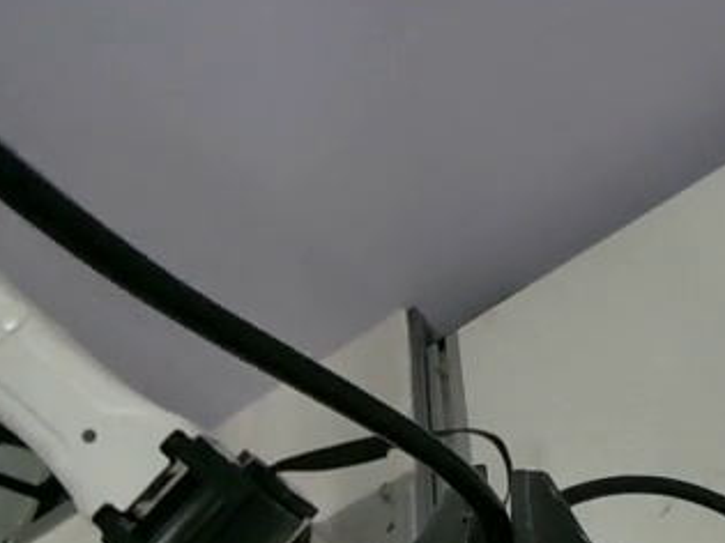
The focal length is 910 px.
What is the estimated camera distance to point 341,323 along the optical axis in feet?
2.530

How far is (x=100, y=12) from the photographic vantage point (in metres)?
0.642

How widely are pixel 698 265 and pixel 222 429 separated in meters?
0.455

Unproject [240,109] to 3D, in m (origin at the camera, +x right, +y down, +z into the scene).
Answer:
(-0.084, -0.114, 0.674)

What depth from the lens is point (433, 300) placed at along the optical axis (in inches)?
29.65

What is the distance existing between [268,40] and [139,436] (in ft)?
1.021

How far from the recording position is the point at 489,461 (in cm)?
56.5

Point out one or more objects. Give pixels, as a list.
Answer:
- thin black cable (224, 330)

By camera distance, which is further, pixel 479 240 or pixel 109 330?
pixel 109 330

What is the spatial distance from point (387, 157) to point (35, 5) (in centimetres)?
25.0

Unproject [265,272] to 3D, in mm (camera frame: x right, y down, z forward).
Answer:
(-75, 2, 747)

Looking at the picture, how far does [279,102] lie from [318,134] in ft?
0.116

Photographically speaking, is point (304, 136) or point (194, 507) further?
point (304, 136)

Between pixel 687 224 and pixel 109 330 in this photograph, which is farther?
pixel 109 330

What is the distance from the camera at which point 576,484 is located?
1.642 ft

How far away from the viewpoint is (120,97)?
0.673 meters

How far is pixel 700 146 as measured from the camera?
66.7cm

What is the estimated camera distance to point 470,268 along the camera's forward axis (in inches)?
28.92
